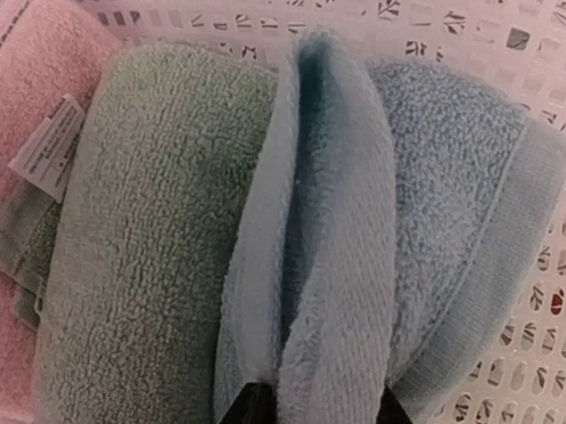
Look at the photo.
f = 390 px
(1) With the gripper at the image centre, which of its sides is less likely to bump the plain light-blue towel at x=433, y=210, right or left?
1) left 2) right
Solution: 1
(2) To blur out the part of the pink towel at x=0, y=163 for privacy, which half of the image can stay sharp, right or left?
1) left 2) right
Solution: 2
